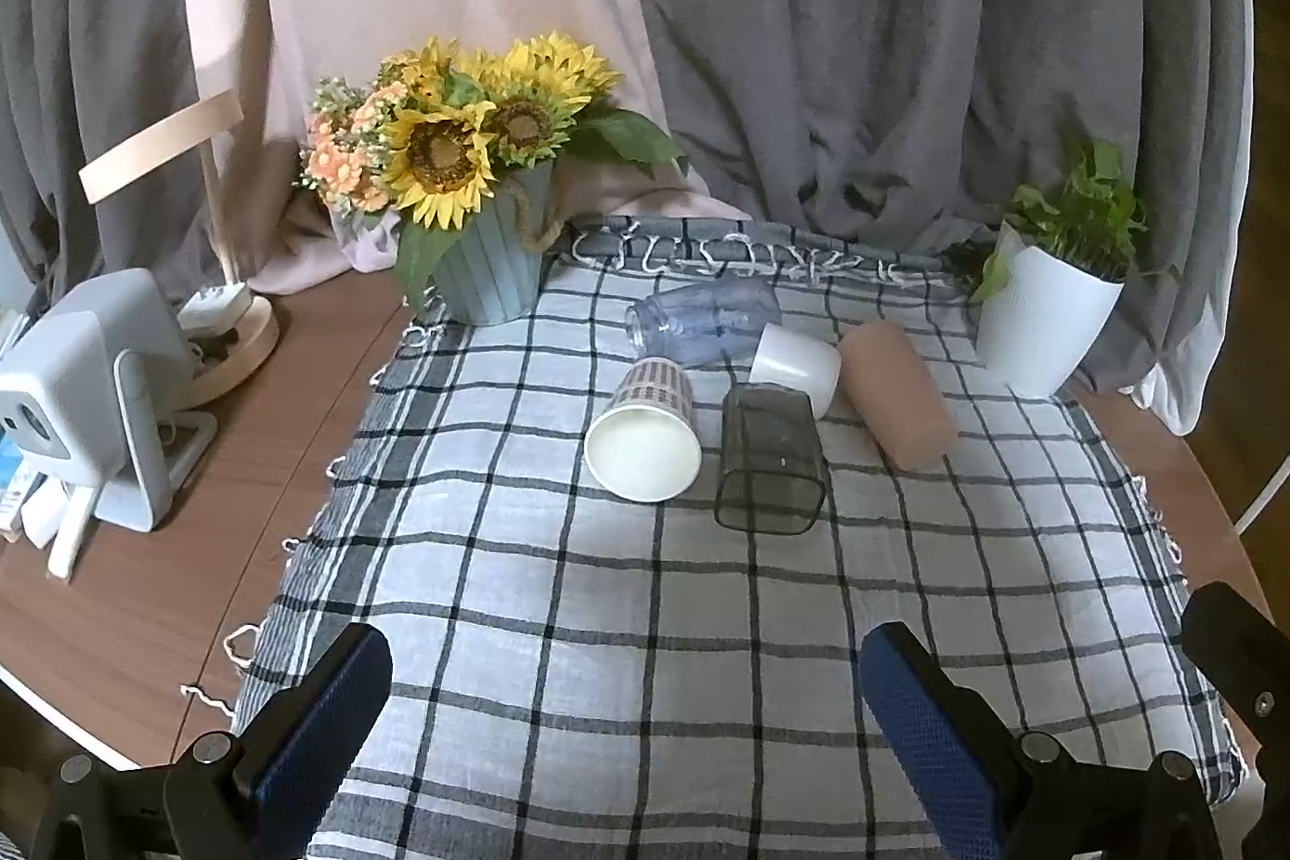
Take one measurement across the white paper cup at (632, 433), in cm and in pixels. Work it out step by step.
Physical span ≈ 7.1 cm
Edge pixels: (585, 441), (693, 423)
Span in the image = √((693 - 585)² + (441 - 423)²) = 109 px
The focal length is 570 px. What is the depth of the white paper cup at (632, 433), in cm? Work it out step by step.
Depth = focal length · physical span / span in the image = 570 · 7.1 / 109 = 37.1 cm
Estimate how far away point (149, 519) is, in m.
0.35
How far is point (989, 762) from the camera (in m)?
0.06
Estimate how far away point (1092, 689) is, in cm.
27.2
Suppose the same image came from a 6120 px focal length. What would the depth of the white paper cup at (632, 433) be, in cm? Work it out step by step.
Depth = focal length · physical span / span in the image = 6120 · 7.1 / 109 = 398.6 cm
